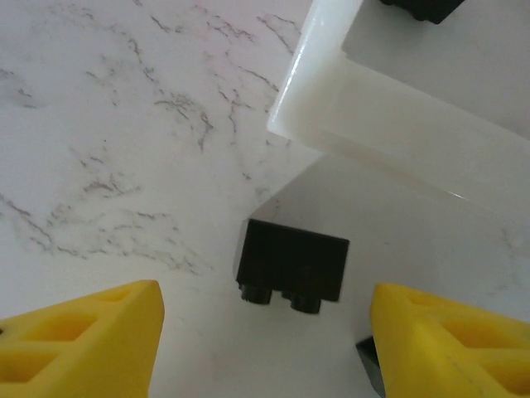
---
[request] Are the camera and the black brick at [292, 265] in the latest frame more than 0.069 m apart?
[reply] Yep.
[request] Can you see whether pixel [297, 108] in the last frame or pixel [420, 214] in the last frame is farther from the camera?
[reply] Pixel [420, 214] in the last frame.
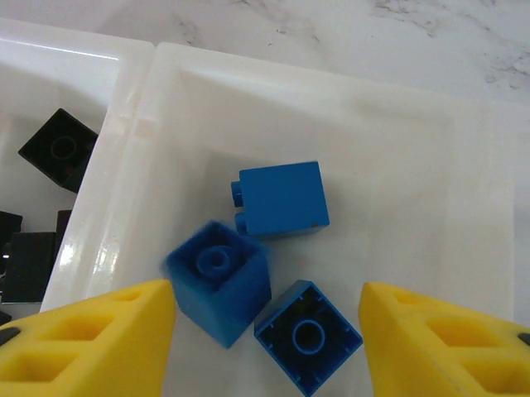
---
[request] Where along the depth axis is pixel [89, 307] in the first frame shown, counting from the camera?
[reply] About 0.074 m.
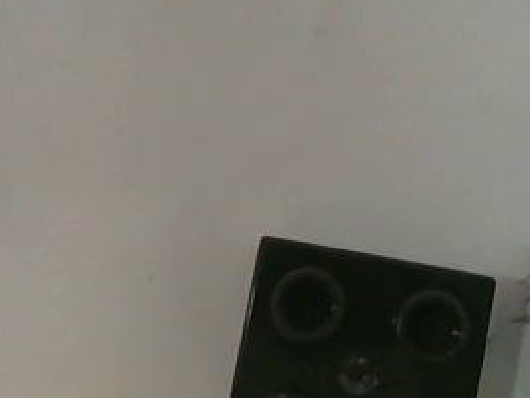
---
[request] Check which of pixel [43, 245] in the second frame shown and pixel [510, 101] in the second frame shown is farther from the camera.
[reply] Pixel [510, 101] in the second frame shown.
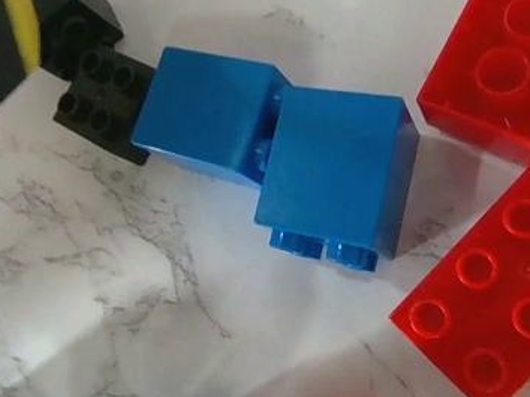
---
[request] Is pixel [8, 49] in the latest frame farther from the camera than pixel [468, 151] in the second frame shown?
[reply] Yep.
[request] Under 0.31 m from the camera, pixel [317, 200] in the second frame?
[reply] Yep.
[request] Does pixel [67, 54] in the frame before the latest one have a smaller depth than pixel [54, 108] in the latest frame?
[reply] Yep.
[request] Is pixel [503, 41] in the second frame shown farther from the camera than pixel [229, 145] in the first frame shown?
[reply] Yep.
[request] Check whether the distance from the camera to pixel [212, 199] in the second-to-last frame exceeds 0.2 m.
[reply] Nope.
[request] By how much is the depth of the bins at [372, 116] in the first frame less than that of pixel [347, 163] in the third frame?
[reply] 0.027 m.
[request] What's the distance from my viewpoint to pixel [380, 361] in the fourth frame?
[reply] About 0.165 m.
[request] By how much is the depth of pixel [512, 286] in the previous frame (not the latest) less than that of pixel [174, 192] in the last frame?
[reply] 0.084 m.
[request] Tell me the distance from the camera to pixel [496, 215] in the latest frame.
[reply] About 0.142 m.
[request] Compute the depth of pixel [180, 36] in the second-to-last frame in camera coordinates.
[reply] About 0.126 m.
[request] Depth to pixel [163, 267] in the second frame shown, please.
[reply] About 0.137 m.
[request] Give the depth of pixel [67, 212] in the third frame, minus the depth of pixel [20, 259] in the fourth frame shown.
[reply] -0.097 m.
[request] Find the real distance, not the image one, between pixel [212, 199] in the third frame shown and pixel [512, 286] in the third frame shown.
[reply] About 0.049 m.
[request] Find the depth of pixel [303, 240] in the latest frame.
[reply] About 0.157 m.
